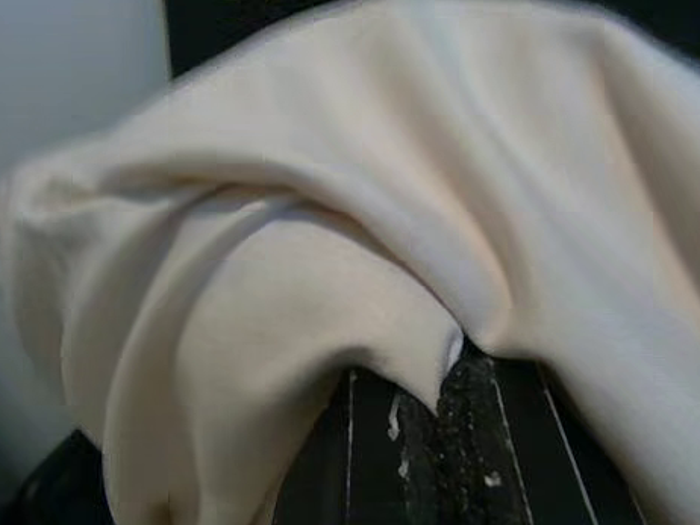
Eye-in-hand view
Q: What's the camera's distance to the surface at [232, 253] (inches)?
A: 4.1
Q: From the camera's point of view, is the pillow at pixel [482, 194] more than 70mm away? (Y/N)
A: Y
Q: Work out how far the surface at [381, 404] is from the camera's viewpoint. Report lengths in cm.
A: 7.2
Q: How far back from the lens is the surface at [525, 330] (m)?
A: 0.077
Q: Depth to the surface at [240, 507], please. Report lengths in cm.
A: 9.6
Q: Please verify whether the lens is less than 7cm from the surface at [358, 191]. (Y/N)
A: N
